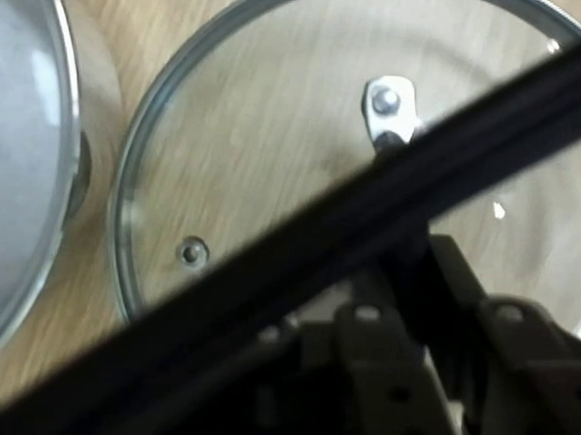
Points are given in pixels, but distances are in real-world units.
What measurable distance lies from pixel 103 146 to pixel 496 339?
6.30 inches

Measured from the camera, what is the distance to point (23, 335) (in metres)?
0.268

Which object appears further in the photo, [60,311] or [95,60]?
[60,311]

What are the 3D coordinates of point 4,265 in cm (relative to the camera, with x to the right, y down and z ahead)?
(-10.5, 1.8, 26.2)

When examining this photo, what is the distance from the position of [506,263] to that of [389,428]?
0.175m

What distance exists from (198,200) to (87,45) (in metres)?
0.064

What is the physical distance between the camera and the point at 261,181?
9.72 inches

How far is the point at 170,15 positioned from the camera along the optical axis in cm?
25.9

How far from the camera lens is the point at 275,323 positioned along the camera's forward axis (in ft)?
0.368

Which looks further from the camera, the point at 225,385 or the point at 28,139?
the point at 28,139

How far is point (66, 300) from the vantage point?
0.876ft

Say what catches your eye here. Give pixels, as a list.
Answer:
- steel pot (61,74)
- black cable (474,144)

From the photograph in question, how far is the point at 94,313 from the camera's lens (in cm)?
26.7

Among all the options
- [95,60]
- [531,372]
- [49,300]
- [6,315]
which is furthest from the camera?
[49,300]

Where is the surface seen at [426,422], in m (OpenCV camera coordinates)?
(0.017, 0.026, 0.093)

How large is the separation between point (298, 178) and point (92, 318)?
0.312ft

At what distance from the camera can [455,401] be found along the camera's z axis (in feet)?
0.465

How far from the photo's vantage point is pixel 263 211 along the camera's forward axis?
250 millimetres
